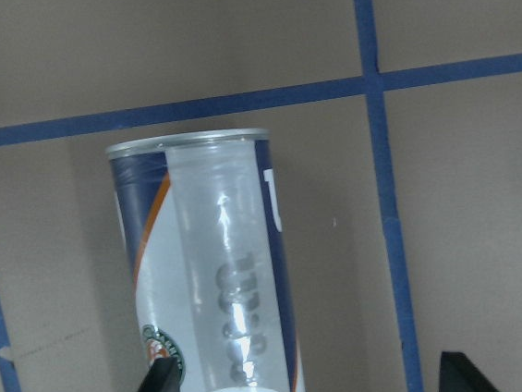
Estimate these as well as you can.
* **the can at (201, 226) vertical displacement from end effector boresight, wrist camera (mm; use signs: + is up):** 51
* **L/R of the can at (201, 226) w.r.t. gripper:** left
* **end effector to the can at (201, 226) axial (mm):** 16
